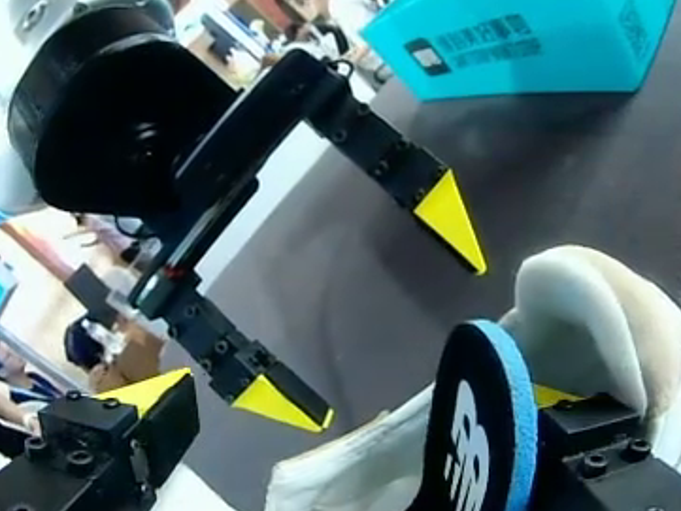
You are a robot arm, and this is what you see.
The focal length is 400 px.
In this image, the depth of the upturned insole at pixel <478, 461> is roughly 6.9 centimeters.
As far as I can tell, the surface at <455, 42> is 36.9 centimeters from the camera.
The distance between the lens and the surface at <36, 16> is 12.6 centimeters.
The surface at <455, 42> and the upturned insole at pixel <478, 461> sit about 41.3 centimeters from each other.
